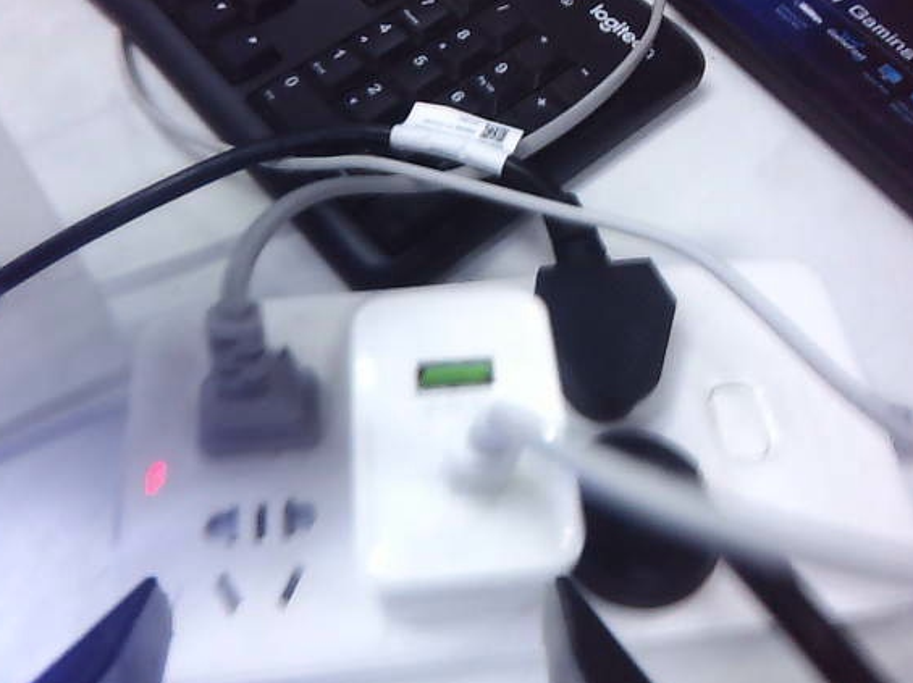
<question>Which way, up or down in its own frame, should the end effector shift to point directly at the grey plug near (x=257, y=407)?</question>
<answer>Down.</answer>
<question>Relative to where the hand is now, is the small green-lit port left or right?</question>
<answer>Right.</answer>
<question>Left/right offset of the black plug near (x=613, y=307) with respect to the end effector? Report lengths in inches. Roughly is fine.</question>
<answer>Right by 2 in.</answer>
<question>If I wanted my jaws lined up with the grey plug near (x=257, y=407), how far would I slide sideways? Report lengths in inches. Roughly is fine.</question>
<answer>Left by 1 in.</answer>
